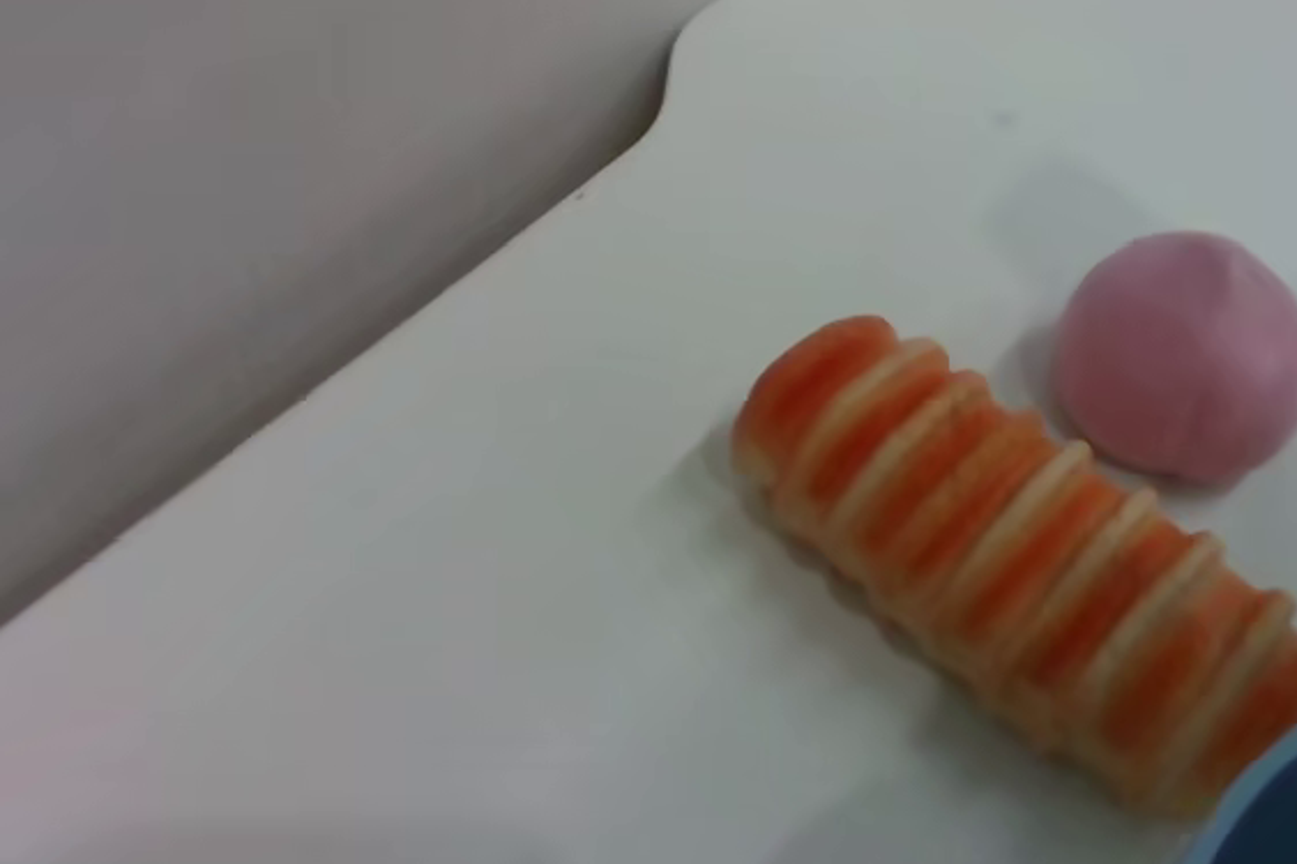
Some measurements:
The long orange-and-cream striped loaf is at a depth of 302 millimeters.
Measured across, the round pink bun comes to 64 millimeters.
The distance of the round pink bun at pixel (1187, 353) from the long orange-and-cream striped loaf at pixel (1024, 561) is about 75 millimeters.
